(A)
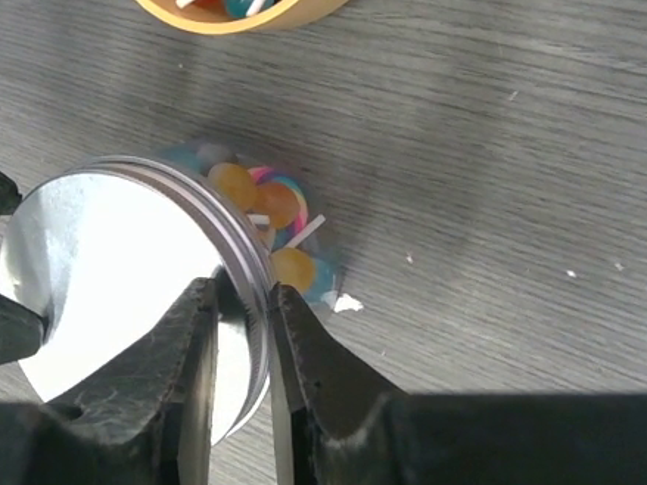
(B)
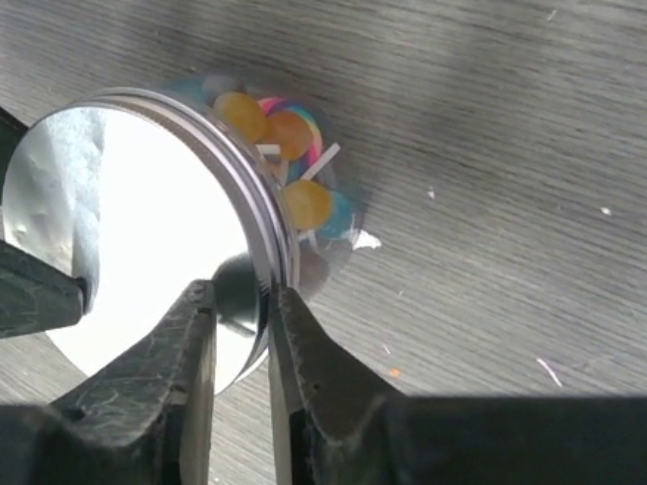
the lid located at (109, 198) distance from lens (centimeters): 15.2
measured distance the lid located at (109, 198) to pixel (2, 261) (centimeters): 2.9
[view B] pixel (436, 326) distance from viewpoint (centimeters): 20.3
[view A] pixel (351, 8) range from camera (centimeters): 18.5
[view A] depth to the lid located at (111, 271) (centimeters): 15.8
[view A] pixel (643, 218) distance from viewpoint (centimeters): 17.3
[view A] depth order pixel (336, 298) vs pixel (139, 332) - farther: pixel (336, 298)
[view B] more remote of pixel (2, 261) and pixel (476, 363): pixel (476, 363)
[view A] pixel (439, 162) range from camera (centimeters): 18.8
